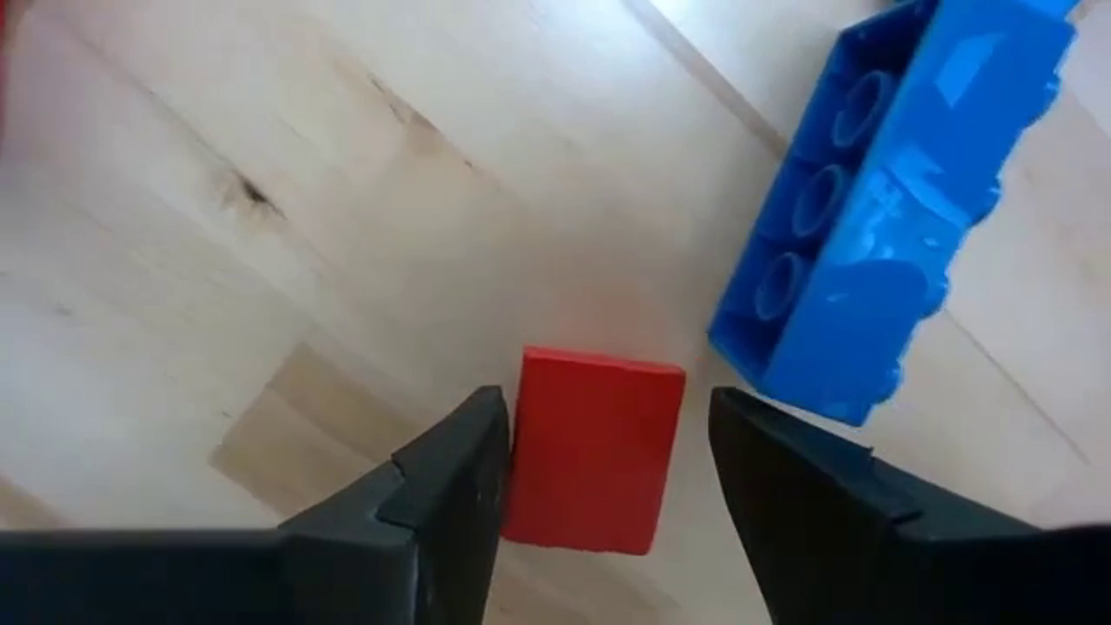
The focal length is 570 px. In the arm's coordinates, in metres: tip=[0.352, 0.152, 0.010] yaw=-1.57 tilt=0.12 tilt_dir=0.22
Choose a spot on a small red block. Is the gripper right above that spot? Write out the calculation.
Small red block: at (592, 447)
Going straight down, the gripper lands at: (618, 410)
Offset right in the image ≈ -0.005 m
Offset up in the image ≈ -0.006 m
Image right, in the arm's axes = (cos(yaw), sin(yaw)) = (cos(-1.57), sin(-1.57)) = (0.001, -1.000)
Image up, in the arm's axes = (-sin(yaw), cos(yaw)) = (1.000, 0.001)
Move = offset right × image right + offset up × image up = -0.005 × (0.001, -1.000) + (-0.006) × (1.000, 0.001) = (-0.006, 0.005) m
Goal = tip + move = (0.352, 0.152) + (-0.006, 0.005) = (0.346, 0.157) m
Length of the move = √((-0.006)² + 0.005²) = 0.008 m
Lined up (within 0.02 m)? 0.008 < 0.02, so yes
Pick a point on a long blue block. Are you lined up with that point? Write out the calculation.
Long blue block: at (886, 207)
Going straight down, the gripper lands at: (618, 410)
Offset right in the image ≈ 0.038 m
Offset up in the image ≈ 0.040 m
Image right, in the arm's axes = (cos(yaw), sin(yaw)) = (cos(-1.57), sin(-1.57)) = (0.001, -1.000)
Image up, in the arm's axes = (-sin(yaw), cos(yaw)) = (1.000, 0.001)
Move = offset right × image right + offset up × image up = 0.038 × (0.001, -1.000) + 0.040 × (1.000, 0.001) = (0.040, -0.038) m
Goal = tip + move = (0.352, 0.152) + (0.040, -0.038) = (0.392, 0.114) m
Length of the move = √(0.040² + (-0.038)²) = 0.055 m
Lined up (within 0.02 m)? 0.055 ≥ 0.02, so no
